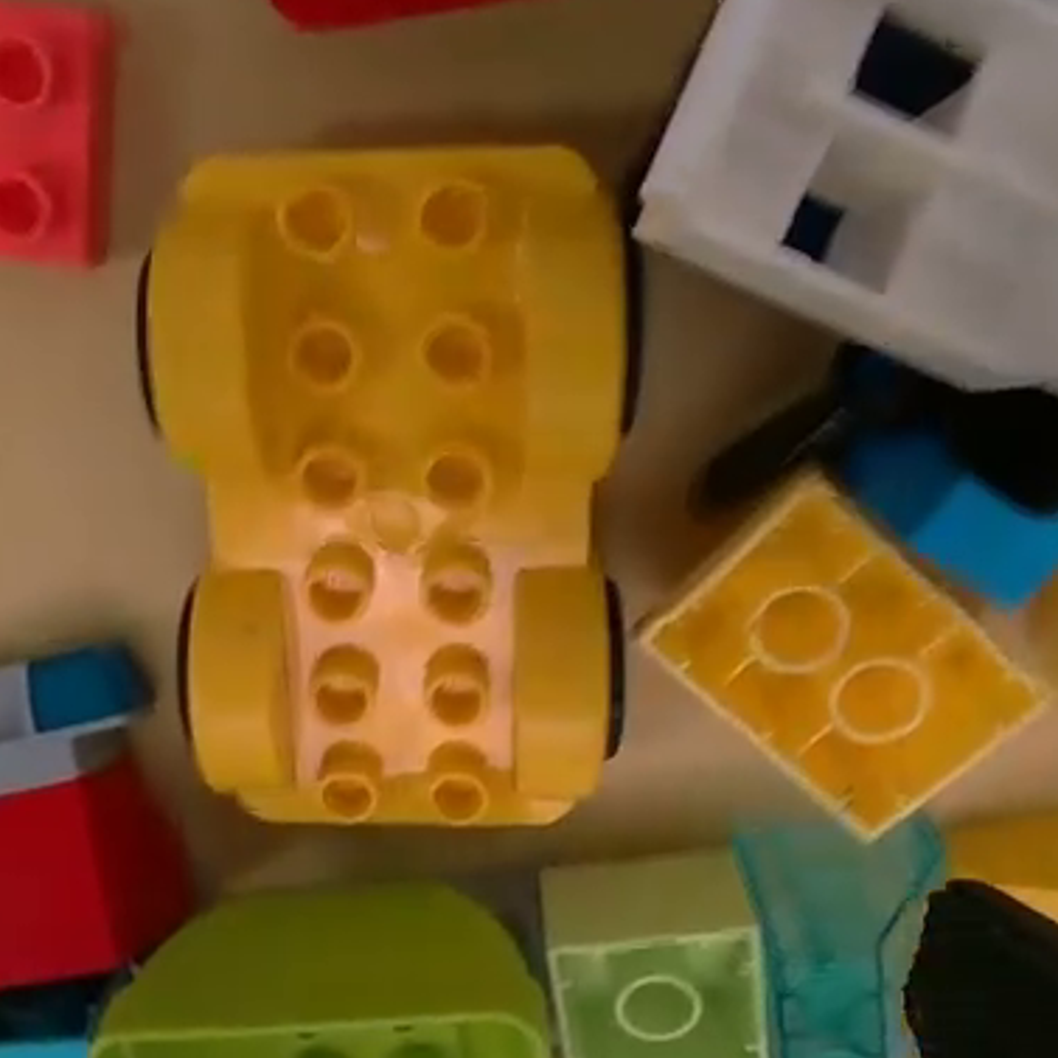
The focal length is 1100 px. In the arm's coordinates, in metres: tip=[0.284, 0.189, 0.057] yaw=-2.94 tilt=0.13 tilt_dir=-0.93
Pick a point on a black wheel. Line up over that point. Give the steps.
Black wheel: at (615, 599)
Spot straight below the gripper: (415, 649)
Offset right in the picture ~ 0.028 m
Offset up in the picture ~ 0.007 m
Picture right, in the arm's axes = (cos(yaw), sin(yaw)) = (cos(-2.94), sin(-2.94)) = (-0.980, -0.200)
Picture up, in the arm's axes = (-sin(yaw), cos(yaw)) = (0.200, -0.980)
Move = offset right * picture right + offset up * picture up = 0.028 * (-0.980, -0.200) + 0.007 * (0.200, -0.980) = (-0.026, -0.012) m
New position = tip + move = (0.284, 0.189) + (-0.026, -0.012) = (0.258, 0.177) m
Distance to move = sqrt((-0.026)**2 + (-0.012)**2) = 0.029 m
Lined up before moving (within 0.02 m)? 0.029 >= 0.02, so no
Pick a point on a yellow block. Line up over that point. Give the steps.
Yellow block: at (815, 638)
Spot straight below the gripper: (415, 649)
Offset right in the picture ~ 0.055 m
Offset up in the picture ~ 0.003 m
Picture right, in the arm's axes = (cos(yaw), sin(yaw)) = (cos(-2.94), sin(-2.94)) = (-0.980, -0.200)
Picture up, in the arm's axes = (-sin(yaw), cos(yaw)) = (0.200, -0.980)
Move = offset right * picture right + offset up * picture up = 0.055 * (-0.980, -0.200) + 0.003 * (0.200, -0.980) = (-0.053, -0.014) m
New position = tip + move = (0.284, 0.189) + (-0.053, -0.014) = (0.231, 0.175) m
Distance to move = sqrt((-0.053)**2 + (-0.014)**2) = 0.055 m
Lined up before moving (within 0.02 m)? 0.055 >= 0.02, so no
